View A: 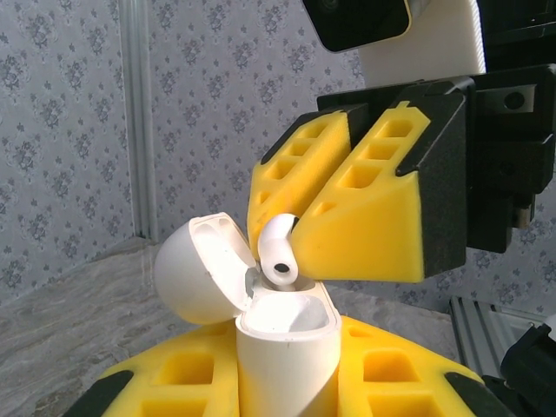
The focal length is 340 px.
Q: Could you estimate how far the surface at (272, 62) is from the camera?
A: 675 mm.
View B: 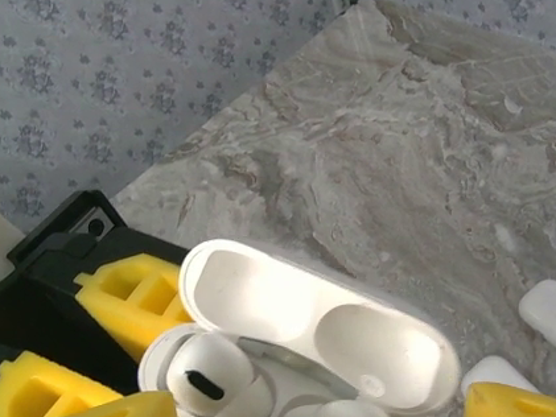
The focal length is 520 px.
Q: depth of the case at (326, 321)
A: 98 mm.
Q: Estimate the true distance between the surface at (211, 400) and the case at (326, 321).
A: 26 mm.
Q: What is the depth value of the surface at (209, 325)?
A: 106 mm.
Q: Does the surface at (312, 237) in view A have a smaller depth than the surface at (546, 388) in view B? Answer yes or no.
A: Yes.
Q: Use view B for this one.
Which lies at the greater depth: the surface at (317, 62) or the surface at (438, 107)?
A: The surface at (317, 62).
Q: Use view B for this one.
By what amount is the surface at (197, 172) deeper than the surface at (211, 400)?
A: 582 mm.
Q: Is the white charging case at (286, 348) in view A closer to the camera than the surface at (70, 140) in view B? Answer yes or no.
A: Yes.
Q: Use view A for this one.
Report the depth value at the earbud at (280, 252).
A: 81 mm.
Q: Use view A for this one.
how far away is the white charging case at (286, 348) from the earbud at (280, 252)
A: 28 mm.
